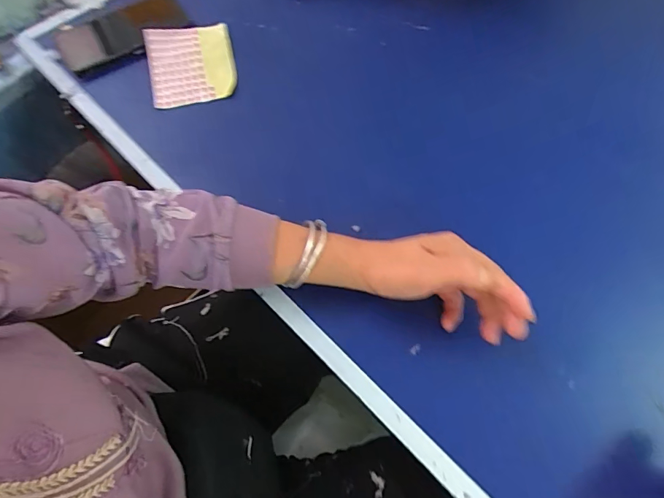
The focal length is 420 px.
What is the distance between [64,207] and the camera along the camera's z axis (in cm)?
32.2

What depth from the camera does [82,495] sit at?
0.841 feet

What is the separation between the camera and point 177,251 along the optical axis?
0.37m

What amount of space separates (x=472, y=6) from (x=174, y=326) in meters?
0.58

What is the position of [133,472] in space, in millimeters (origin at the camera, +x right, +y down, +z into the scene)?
(-144, 163, 308)

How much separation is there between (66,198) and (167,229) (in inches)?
3.08

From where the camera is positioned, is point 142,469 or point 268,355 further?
point 268,355

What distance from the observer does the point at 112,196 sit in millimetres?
362

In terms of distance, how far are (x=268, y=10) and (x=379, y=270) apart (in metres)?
0.44

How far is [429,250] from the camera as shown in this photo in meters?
0.34

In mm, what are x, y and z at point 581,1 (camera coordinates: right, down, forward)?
(334, -330, 567)

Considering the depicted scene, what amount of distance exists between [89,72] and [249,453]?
0.46 metres

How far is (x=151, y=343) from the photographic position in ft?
1.67

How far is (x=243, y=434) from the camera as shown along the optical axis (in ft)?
1.36

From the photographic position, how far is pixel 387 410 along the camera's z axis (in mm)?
371

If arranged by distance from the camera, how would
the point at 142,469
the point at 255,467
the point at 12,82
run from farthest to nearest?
the point at 12,82 > the point at 255,467 > the point at 142,469

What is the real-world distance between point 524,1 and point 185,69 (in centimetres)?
46.2

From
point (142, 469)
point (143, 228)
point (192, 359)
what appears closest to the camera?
point (142, 469)

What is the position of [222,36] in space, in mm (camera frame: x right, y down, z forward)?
(-140, -274, 546)

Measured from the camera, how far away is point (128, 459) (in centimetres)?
30.4

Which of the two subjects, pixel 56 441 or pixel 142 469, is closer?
pixel 56 441

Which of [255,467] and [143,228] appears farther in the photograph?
[255,467]

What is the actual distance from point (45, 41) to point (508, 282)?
61.4 centimetres
